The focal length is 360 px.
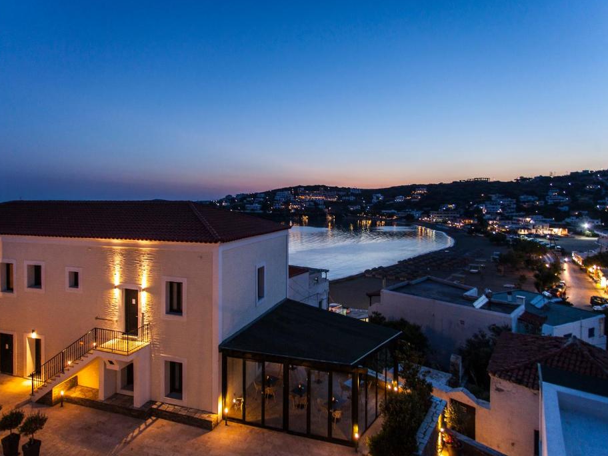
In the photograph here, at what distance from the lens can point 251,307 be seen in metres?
11.5

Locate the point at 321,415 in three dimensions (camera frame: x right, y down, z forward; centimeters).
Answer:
(46, 510, 975)

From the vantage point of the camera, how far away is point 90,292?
35.9 feet

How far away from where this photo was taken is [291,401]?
34.4ft

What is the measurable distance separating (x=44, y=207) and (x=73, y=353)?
5.83 meters

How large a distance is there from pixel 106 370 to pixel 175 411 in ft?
8.52

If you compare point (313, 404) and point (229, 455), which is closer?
point (229, 455)

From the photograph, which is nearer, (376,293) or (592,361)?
(592,361)

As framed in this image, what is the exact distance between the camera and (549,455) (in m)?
4.90

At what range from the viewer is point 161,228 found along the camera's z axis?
10.5m

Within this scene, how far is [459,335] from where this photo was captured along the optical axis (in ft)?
63.1

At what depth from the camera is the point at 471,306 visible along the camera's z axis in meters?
19.2

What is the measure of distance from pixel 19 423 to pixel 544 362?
46.5ft

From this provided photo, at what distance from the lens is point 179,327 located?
9.95m

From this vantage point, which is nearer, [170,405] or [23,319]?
[170,405]

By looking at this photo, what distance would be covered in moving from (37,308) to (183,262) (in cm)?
599

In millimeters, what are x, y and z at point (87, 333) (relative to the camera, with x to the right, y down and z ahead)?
(-6511, 3166, 10829)

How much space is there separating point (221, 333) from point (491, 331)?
1462 centimetres

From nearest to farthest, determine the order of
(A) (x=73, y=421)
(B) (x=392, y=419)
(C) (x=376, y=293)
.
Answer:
1. (B) (x=392, y=419)
2. (A) (x=73, y=421)
3. (C) (x=376, y=293)

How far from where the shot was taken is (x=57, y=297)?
11434mm

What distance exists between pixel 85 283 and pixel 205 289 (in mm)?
4253

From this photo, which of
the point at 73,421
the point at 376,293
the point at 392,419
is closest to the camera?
the point at 392,419

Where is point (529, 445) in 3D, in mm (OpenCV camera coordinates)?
(6568, 6344, 10466)
